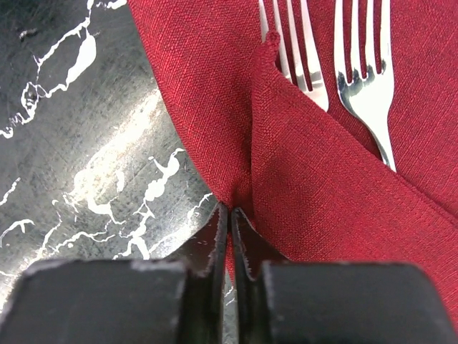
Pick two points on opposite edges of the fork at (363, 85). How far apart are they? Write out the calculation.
Actual size ≈ 2.7 cm
Endpoints: (337, 86), (394, 85)
Size in the image = √((394 - 337)² + (86 - 85)²) = 57 px
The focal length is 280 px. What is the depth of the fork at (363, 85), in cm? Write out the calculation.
Depth = focal length × actual size / size in the image = 280 × 2.7 / 57 = 13.3 cm
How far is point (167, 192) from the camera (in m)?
0.152
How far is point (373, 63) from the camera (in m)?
0.128
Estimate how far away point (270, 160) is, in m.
0.130
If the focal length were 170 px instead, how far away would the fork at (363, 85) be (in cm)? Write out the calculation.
Depth = focal length × actual size / size in the image = 170 × 2.7 / 57 = 8.1 cm
